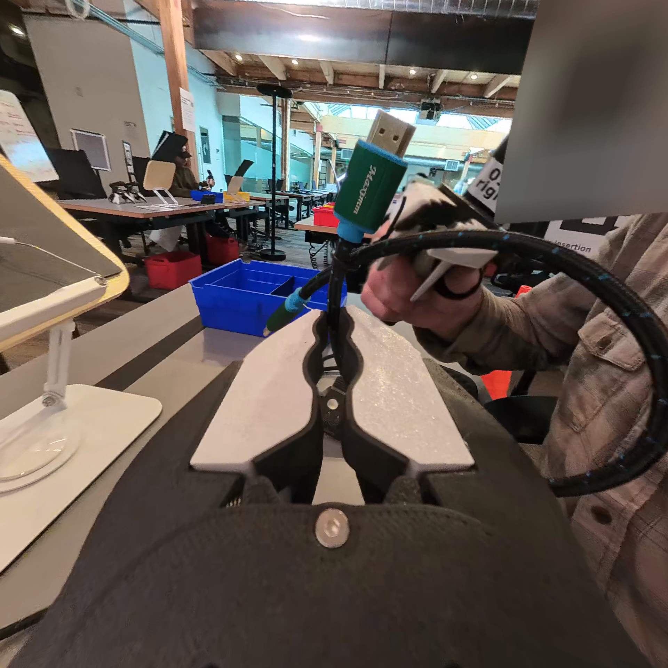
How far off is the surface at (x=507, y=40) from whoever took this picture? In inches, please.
120
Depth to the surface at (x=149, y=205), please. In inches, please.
90
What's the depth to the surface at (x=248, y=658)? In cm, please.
4
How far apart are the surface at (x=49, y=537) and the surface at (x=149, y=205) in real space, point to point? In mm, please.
2701
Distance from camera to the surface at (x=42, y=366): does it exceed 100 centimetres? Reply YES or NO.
NO.
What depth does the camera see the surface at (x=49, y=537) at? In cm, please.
24
